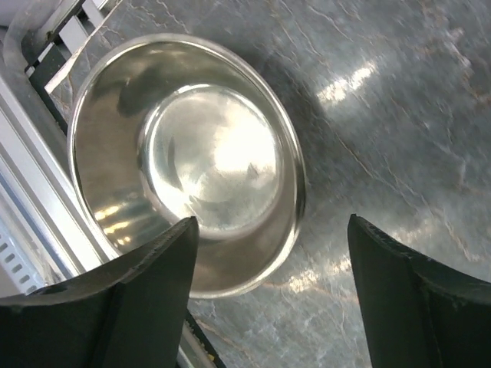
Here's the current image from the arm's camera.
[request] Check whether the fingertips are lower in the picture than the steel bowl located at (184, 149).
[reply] yes
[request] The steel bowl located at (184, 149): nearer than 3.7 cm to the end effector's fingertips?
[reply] no
